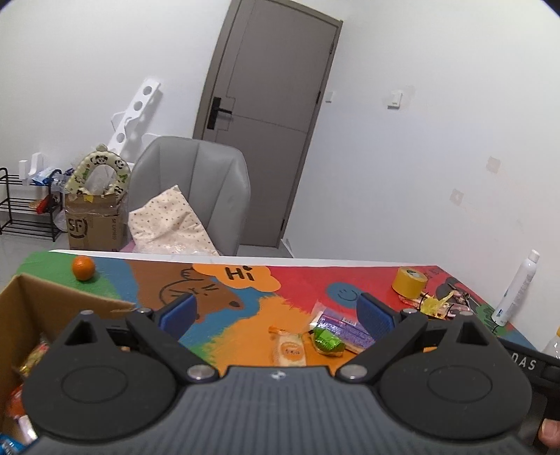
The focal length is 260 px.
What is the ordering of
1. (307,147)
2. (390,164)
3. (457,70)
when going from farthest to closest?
(307,147)
(390,164)
(457,70)

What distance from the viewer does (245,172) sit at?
97.3 cm

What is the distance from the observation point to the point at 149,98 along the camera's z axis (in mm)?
1375

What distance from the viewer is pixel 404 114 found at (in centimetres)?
107.1

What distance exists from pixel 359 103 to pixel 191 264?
1416 mm

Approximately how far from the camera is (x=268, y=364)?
12.14 inches

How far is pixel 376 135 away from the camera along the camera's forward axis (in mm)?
1260

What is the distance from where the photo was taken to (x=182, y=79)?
145.4 centimetres

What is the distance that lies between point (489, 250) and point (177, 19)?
6.993 feet

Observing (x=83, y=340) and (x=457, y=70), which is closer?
(x=83, y=340)

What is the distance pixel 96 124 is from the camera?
135.4 cm

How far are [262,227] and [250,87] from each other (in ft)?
3.64

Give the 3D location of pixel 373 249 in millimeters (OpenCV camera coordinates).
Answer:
(476, 75, 1248)

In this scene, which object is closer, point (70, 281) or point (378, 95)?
point (70, 281)

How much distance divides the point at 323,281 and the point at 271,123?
1.56 m

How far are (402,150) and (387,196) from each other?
0.776ft

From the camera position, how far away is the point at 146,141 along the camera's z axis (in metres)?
1.55

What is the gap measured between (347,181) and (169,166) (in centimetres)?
100.2

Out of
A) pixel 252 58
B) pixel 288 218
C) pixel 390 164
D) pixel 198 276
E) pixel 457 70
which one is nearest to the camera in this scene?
pixel 198 276

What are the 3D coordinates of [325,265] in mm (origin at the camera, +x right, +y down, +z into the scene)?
(112, 74, 612)

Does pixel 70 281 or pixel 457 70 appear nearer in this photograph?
pixel 70 281

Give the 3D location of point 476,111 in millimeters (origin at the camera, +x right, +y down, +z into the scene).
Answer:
(761, -469, 699)

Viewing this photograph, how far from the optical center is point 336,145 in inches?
63.61
